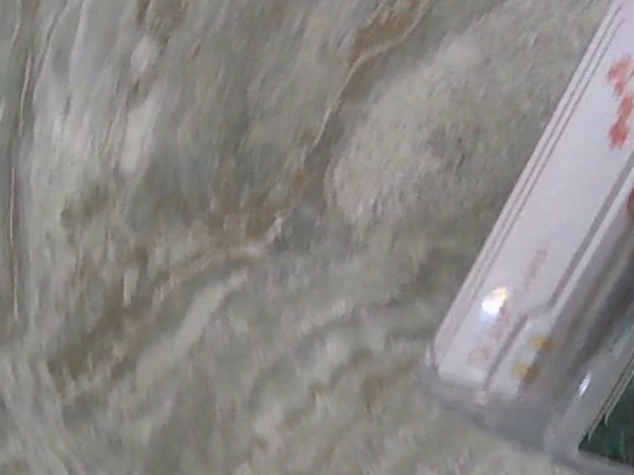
(1) What's the z-distance of the spot at <315, 365> from the camera, in centimetres?
Solution: 24.1
(2) I want to know how far the spot at <7, 158> is from the camera. Report lengths in centimetres.
Solution: 32.4
(3) depth of the spot at <187, 271>
Report lengths in centimetres.
Solution: 27.1
(4) Kindly provide the distance between the spot at <451, 449> and the spot at <187, 271>. Report lengths in centimetres.
Solution: 12.2
(5) Find the distance between the spot at <521, 262> and the camera. Report lengths in centimetres.
Solution: 15.2
(6) Give me the range from the camera to the spot at <400, 453>. Report lengths in centimetres.
Solution: 22.4
